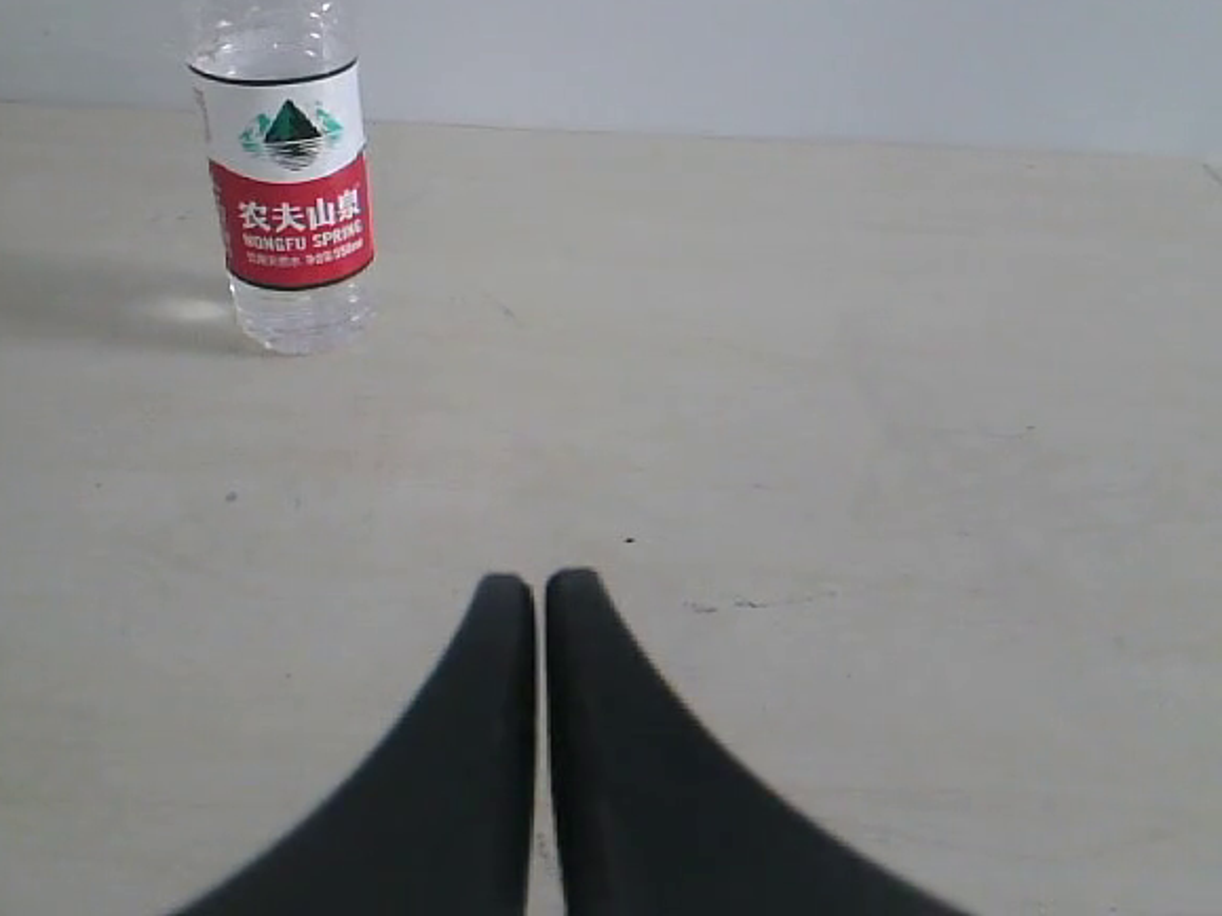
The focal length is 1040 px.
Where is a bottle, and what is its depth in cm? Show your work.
Location: (273, 45)
Endpoints: (205, 133), (362, 116)
Span in pixels = sqrt((362 - 205)^2 + (133 - 116)^2) = 158 px
Actual span ≈ 6.3 cm
Depth = focal length * actual span / span in pixels = 1040 * 6.3 / 158 = 41.5 cm
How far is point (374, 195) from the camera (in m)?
0.587
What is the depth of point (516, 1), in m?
0.630
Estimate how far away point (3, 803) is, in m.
0.284
